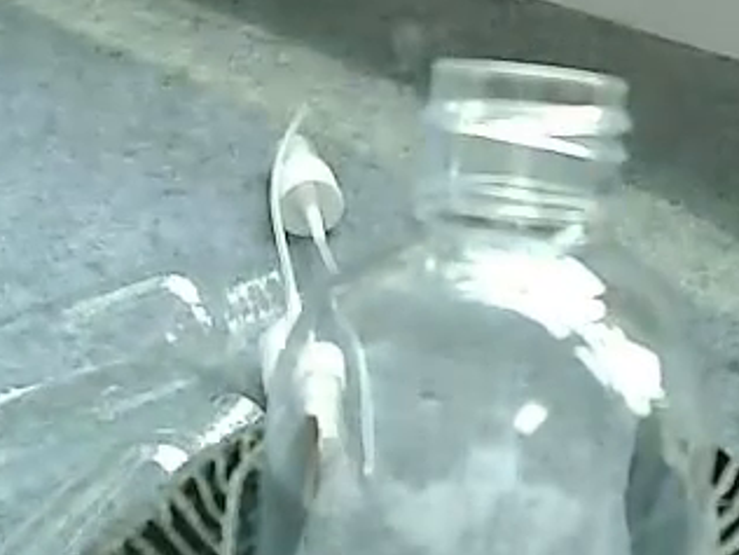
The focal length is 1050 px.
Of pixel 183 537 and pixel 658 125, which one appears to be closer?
pixel 183 537

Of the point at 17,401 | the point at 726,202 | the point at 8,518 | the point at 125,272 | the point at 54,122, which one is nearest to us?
the point at 8,518

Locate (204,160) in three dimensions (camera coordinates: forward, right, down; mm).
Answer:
(394, -61, -43)

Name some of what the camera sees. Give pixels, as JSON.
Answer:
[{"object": "uncapped bottle", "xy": [489, 354]}]

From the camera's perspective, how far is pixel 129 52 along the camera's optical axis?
1.480ft

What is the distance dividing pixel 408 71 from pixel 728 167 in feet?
0.45

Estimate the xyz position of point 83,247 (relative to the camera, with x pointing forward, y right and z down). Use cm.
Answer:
(35.5, -9.4, -1.0)

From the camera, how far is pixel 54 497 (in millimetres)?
280

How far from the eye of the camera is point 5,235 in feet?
1.18

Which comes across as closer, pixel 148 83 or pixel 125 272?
pixel 125 272

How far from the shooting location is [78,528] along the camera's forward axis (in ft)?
0.90

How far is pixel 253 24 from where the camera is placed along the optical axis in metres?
0.47

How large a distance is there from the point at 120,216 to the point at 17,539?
0.422 feet

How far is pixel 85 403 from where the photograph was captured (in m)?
0.30

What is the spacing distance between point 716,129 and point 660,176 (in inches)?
1.71

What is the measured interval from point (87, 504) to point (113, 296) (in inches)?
3.13

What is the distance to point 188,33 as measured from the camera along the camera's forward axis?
463mm

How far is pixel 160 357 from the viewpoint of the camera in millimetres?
317
